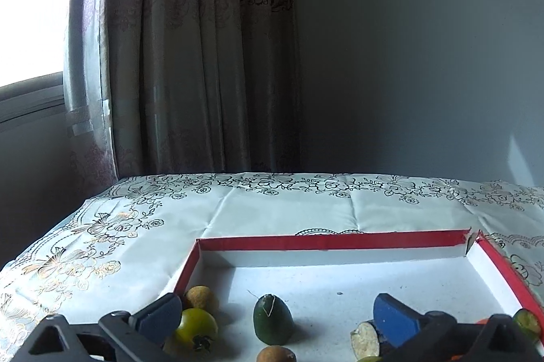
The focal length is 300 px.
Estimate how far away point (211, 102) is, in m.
0.81
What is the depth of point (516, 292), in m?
0.22
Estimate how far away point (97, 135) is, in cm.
59.4
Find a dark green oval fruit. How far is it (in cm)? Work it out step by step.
Pixel: (274, 325)
Opposite edges: (253, 321), (292, 318)
Span in pixels = √((292 − 253)² + (321 − 318)²) = 39 px
Actual span ≈ 2.9 cm
Depth = focal length × actual span ÷ span in pixels = 300 × 2.9 ÷ 39 = 22.3 cm
